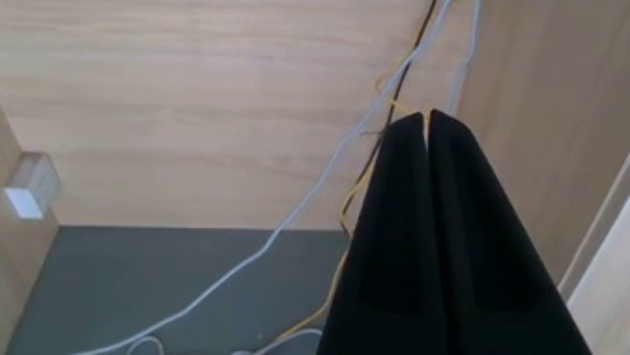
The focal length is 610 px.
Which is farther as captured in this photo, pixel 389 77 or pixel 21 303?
pixel 21 303

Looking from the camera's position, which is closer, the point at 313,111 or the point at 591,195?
the point at 591,195

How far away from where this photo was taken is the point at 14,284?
1085 millimetres

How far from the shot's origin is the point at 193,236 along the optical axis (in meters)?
1.188

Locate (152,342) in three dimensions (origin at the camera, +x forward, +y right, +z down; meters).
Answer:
(1.080, -0.274, 0.279)

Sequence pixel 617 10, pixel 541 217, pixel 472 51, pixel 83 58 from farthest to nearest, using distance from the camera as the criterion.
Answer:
pixel 83 58, pixel 472 51, pixel 541 217, pixel 617 10

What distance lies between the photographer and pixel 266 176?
1.096 m

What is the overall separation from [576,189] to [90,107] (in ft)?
2.557

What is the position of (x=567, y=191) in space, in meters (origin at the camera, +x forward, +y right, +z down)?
(0.493, 0.204, 0.013)

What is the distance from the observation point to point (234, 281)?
1.131 meters

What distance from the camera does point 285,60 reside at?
0.909m

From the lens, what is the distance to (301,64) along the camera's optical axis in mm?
912

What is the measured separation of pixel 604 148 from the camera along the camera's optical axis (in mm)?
431

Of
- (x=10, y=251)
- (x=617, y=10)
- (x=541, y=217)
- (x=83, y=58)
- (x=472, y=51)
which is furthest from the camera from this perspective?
(x=10, y=251)

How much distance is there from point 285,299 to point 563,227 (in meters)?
0.680

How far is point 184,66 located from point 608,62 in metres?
0.655

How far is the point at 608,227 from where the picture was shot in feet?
1.396

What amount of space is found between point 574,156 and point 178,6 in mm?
587

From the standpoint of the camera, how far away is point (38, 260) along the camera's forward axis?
1152 mm

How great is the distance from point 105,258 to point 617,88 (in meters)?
0.982

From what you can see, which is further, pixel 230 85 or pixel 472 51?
pixel 230 85

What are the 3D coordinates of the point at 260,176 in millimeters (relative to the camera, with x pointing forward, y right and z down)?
(1098, -98, 1)

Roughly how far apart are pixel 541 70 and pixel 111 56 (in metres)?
0.631
